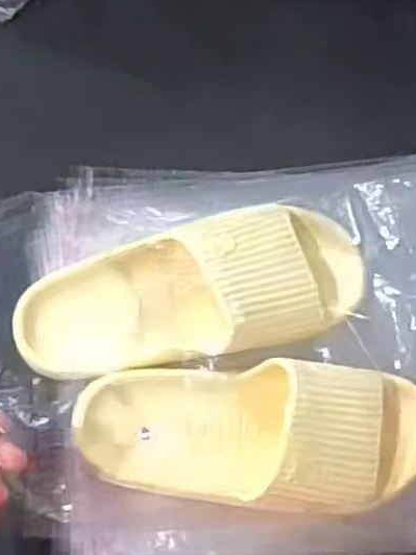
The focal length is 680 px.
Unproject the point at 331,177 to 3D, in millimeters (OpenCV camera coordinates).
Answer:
(99, -78, 548)

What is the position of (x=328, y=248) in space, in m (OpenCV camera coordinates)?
(0.096, -0.022, 0.535)

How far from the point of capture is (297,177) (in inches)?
21.64

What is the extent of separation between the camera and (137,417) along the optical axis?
1.617 ft

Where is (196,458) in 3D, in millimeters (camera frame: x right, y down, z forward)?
(-8, 133, 487)

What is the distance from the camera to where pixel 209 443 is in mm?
492

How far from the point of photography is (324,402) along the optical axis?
0.46 metres

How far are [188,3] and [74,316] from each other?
30.0cm

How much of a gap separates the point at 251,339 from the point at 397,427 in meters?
0.14

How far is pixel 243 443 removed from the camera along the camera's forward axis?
1.617 ft

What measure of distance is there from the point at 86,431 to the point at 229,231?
0.18 metres

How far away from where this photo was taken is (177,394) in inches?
19.82

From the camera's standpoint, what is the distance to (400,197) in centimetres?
51.6

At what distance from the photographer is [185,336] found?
48.6 centimetres

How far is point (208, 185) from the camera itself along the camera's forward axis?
54.9cm

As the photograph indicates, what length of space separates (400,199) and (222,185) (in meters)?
0.14

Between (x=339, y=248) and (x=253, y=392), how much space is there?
132 mm

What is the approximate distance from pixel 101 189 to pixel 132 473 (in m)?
0.22
